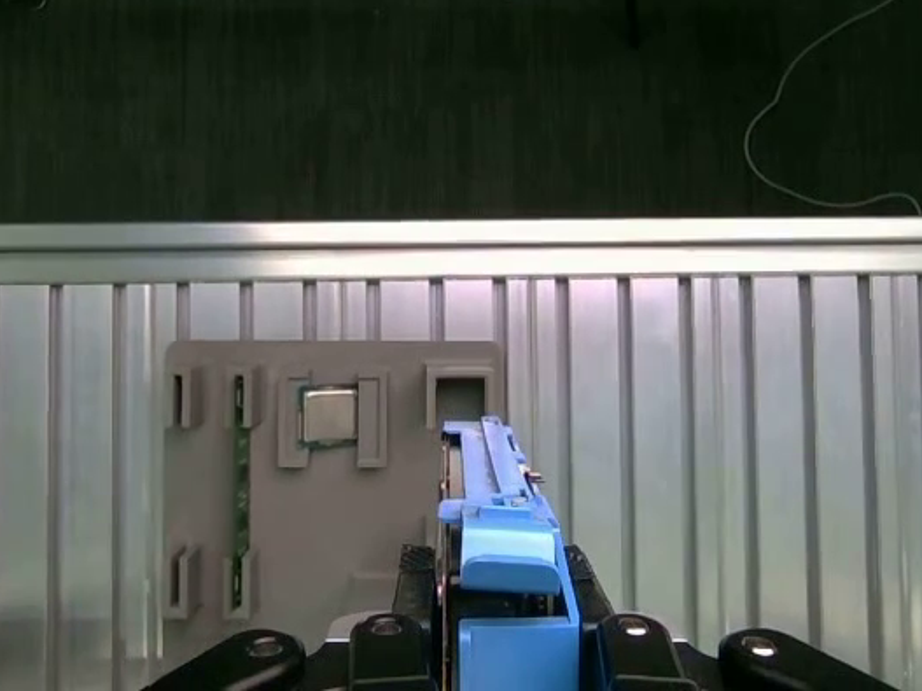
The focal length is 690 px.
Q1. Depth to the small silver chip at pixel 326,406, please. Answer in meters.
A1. Estimated at 0.414 meters.

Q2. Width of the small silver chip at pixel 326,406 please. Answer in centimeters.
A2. Somewhere near 3.2 centimeters.

